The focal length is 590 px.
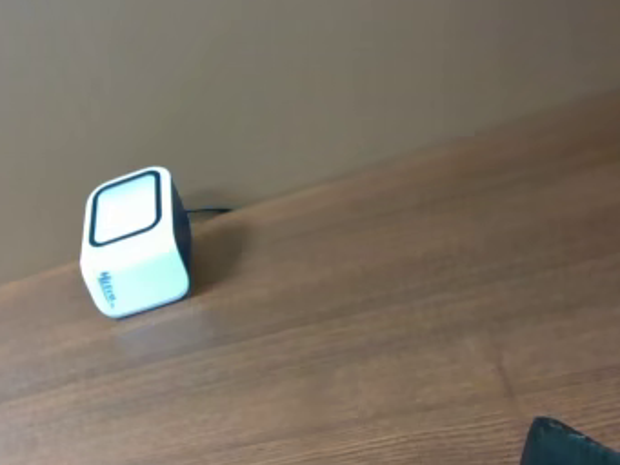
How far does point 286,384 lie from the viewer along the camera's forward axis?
1.248 feet

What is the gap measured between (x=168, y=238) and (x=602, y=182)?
34.3 centimetres

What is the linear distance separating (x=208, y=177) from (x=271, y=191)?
0.229ft

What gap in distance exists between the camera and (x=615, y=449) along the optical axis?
282 millimetres

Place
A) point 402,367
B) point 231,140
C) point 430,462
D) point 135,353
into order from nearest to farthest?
point 430,462
point 402,367
point 135,353
point 231,140

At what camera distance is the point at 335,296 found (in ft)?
1.465

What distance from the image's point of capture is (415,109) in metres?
0.602

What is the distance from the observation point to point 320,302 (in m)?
0.445

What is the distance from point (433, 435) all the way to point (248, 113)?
0.378 meters

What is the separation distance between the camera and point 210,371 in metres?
0.414

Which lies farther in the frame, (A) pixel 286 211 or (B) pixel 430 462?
(A) pixel 286 211

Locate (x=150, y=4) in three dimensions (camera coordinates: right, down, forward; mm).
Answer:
(-150, -214, 535)

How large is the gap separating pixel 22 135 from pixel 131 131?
11.7 centimetres

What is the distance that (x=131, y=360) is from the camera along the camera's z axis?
17.86 inches

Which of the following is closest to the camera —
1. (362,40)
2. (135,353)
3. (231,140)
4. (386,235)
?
(135,353)

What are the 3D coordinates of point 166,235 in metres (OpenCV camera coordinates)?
(-0.124, 0.002, 0.494)

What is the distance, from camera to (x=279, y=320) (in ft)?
1.449

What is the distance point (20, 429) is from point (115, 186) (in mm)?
240

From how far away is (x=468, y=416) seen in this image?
1.048 ft

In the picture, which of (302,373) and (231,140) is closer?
(302,373)

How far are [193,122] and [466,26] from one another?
0.276 metres

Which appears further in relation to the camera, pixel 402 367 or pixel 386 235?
pixel 386 235

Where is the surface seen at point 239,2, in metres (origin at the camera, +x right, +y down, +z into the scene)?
(-0.067, -0.213, 0.541)
